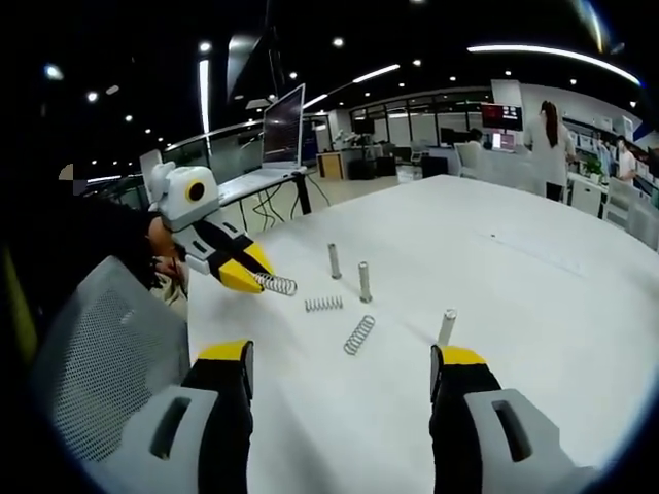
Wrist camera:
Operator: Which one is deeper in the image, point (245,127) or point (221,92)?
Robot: point (245,127)
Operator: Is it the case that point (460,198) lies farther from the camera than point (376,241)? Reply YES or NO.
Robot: YES.
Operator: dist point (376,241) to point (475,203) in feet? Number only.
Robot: 1.4
